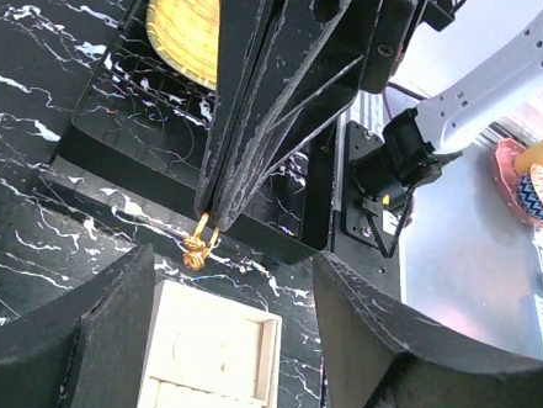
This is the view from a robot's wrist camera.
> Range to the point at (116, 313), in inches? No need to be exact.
Around 4 in.
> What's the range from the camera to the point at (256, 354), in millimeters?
Around 484 mm.
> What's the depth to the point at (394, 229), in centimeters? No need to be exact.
Around 70 cm.
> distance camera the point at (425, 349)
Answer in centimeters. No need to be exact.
Around 8 cm.
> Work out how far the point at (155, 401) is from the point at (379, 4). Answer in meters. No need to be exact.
Around 0.36 m.
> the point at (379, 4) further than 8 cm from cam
Yep.
